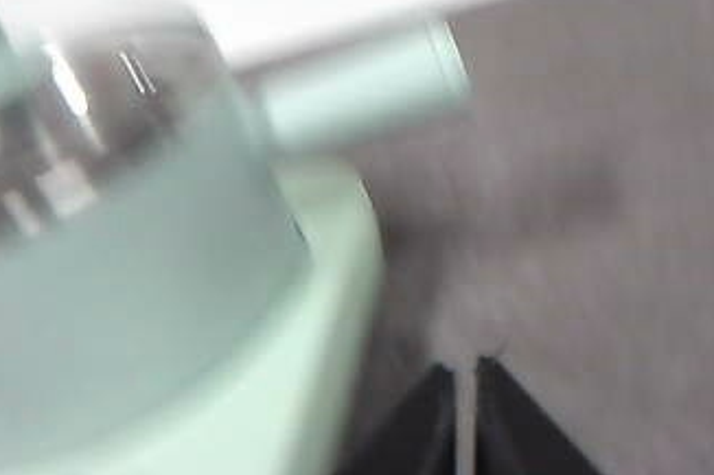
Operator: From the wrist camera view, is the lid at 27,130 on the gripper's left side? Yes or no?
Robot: Yes.
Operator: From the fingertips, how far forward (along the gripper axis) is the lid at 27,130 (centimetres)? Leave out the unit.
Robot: 21.5
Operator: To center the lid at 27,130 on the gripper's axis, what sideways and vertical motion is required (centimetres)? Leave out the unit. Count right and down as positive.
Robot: -14.8, 4.1
